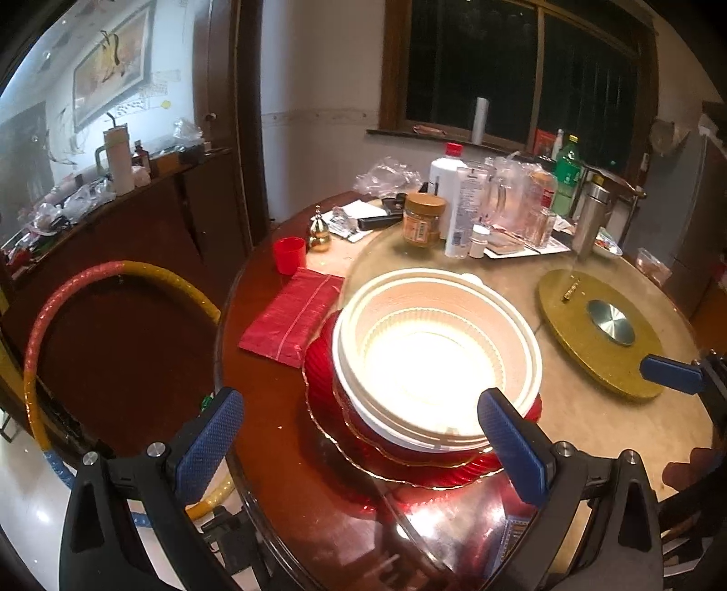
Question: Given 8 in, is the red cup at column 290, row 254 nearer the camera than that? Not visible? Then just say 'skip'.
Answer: No.

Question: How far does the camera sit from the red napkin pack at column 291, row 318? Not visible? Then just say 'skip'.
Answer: 13.7 in.

